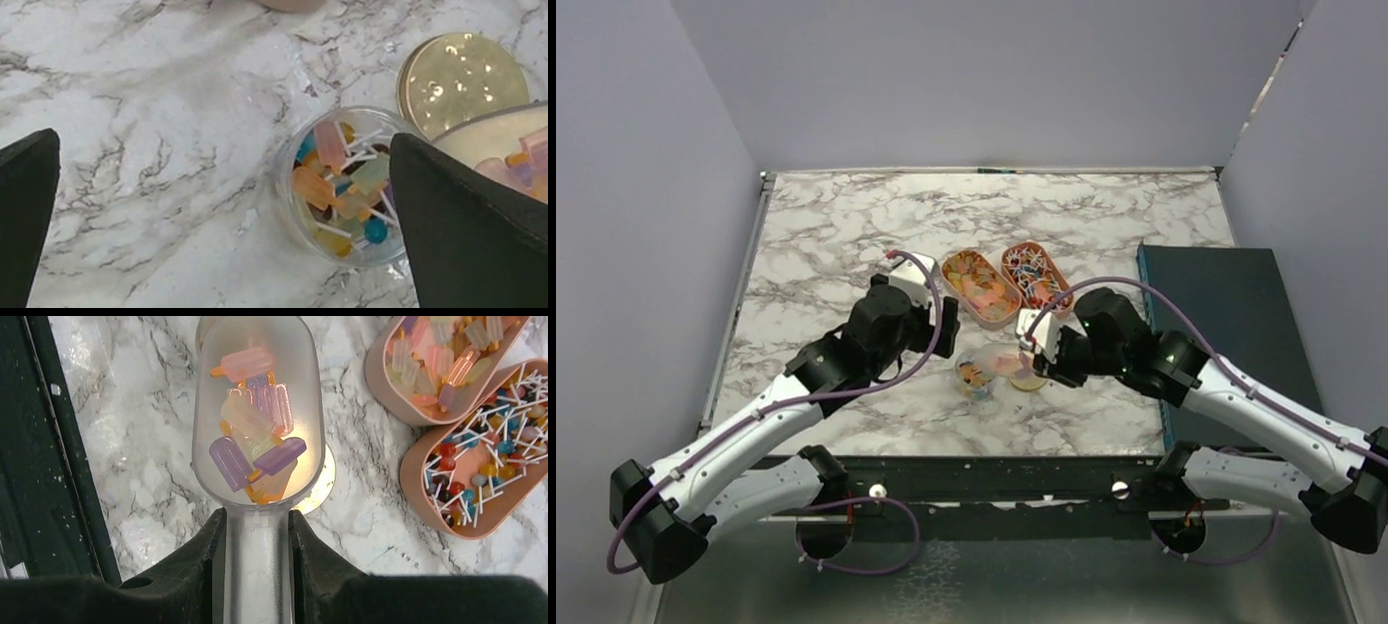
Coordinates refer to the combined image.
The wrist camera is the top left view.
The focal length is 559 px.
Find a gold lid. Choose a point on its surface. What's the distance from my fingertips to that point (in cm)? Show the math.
Where the fingertips would meet: pixel (223, 145), depth ≈ 14.9 cm
Gold lid: pixel (460, 81), depth ≈ 35.6 cm
Forward = object depth - fingertip depth = 35.6 - 14.9 = 20.7 cm
Right of the fingertips ≈ 14.2 cm
Down from the fingertips ≈ -1.5 cm
Straight-line distance = √(forward² + right² + down²) = √(20.7² + 14.2² + (-1.5)²) = 25.1 cm
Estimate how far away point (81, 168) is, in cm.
33.0
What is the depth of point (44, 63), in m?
0.34
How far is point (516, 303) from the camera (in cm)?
8.1
